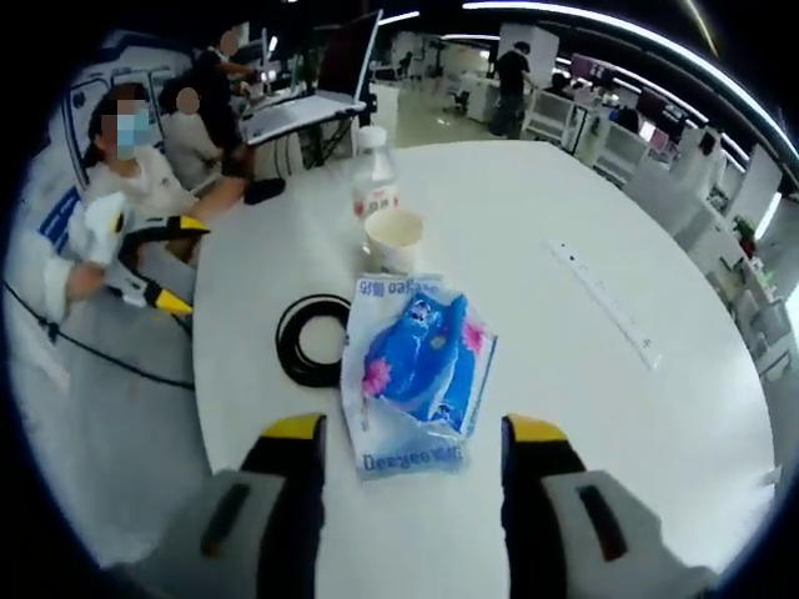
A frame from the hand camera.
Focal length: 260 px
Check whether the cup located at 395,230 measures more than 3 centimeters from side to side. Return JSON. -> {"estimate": true}
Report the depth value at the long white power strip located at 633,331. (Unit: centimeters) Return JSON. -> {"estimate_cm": 30.5}
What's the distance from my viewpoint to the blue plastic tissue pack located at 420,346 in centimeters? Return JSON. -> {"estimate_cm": 25.7}
